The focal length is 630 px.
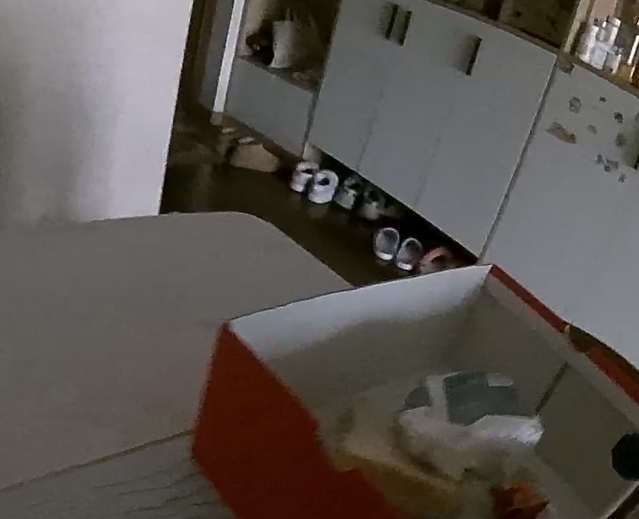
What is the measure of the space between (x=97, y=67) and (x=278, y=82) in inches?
68.15

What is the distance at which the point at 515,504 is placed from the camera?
0.406 metres

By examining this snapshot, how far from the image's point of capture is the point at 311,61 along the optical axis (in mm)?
2917

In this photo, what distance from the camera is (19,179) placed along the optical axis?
1206 mm

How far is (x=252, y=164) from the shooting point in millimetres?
2835

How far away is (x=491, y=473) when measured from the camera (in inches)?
13.94

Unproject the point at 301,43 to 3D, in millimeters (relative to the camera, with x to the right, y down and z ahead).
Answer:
(-49, -1028, 2893)

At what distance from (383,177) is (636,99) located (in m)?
1.084

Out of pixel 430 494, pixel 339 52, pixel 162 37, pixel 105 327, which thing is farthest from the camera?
pixel 339 52

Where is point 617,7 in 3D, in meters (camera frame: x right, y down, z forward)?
(1.054, -0.907, 1.906)

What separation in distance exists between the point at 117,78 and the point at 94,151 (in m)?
0.172

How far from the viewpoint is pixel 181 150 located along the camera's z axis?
110.15 inches

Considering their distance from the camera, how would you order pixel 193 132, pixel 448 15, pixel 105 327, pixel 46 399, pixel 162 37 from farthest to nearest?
pixel 193 132
pixel 448 15
pixel 162 37
pixel 105 327
pixel 46 399

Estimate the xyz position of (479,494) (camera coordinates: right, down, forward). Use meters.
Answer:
(0.123, 0.164, 0.432)

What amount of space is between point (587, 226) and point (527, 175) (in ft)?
0.864

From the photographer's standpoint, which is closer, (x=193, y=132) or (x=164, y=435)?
(x=164, y=435)

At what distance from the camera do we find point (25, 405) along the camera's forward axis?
383 mm

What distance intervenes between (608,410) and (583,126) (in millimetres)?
1658

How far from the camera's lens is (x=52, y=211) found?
1.300m

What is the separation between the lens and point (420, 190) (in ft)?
7.851

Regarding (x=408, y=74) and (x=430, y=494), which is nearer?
(x=430, y=494)

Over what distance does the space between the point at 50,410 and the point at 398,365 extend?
27.3 cm

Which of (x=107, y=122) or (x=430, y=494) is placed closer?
(x=430, y=494)
